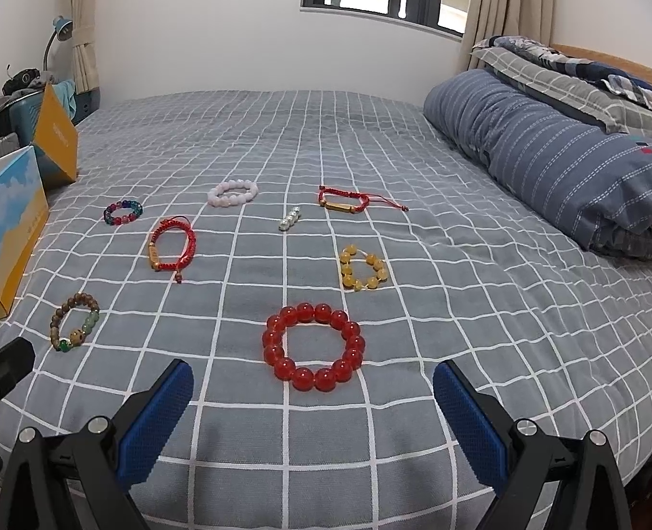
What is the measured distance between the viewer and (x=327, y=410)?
15.8cm

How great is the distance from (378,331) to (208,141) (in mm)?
626

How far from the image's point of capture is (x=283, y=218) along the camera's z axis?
1.092ft

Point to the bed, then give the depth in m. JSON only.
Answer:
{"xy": [452, 305], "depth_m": 0.249}

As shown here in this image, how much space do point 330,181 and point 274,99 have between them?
0.748 m

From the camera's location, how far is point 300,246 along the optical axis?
0.941 feet

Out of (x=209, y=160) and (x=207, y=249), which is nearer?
(x=207, y=249)

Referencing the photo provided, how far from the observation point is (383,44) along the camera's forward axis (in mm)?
966

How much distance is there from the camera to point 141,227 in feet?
0.950

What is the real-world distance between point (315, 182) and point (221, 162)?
19.3cm

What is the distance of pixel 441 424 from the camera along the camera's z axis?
0.504ft

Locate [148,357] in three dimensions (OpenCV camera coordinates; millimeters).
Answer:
(-120, 61, 167)

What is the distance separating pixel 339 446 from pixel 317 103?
41.72 inches

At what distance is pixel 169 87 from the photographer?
1.012m

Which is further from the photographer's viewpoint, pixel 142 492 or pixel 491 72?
pixel 491 72

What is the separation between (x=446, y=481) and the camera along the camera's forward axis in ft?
0.406

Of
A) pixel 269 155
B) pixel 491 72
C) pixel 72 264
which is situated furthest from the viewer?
pixel 491 72

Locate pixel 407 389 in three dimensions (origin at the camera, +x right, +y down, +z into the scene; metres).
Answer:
(0.054, 0.080, 0.176)
